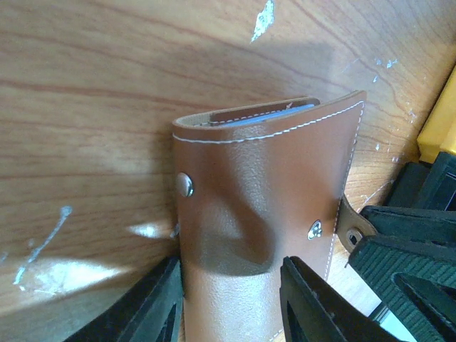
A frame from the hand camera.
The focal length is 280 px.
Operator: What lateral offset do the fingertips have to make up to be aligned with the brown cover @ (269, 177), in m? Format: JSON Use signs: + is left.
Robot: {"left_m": -0.011}
